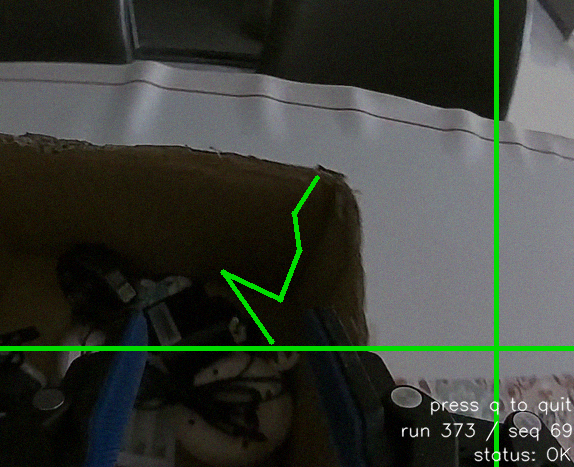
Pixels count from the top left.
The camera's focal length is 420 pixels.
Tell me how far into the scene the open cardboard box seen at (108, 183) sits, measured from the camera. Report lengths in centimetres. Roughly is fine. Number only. 19
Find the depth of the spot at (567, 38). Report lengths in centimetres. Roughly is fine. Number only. 217
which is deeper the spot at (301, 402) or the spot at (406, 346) spot at (406, 346)
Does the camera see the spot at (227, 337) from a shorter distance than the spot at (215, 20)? yes
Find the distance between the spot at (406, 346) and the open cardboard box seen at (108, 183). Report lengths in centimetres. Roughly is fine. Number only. 24
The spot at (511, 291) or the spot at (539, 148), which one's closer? spot at (511, 291)
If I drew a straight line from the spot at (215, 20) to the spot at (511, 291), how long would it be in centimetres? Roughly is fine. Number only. 164
